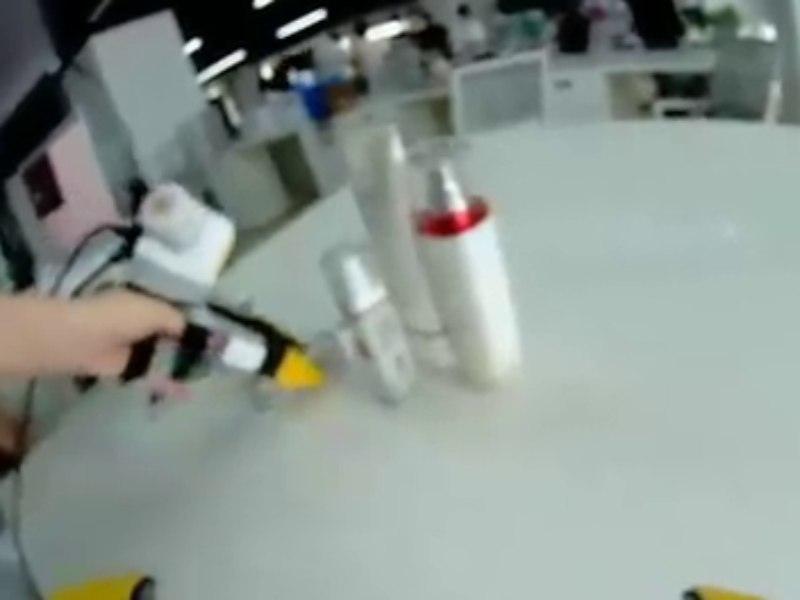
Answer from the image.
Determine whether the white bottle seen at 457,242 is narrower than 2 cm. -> No
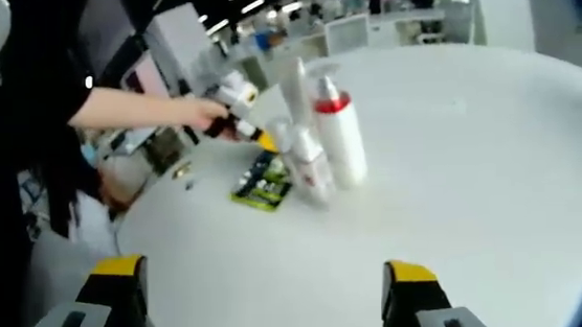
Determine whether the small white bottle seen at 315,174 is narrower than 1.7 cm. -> No
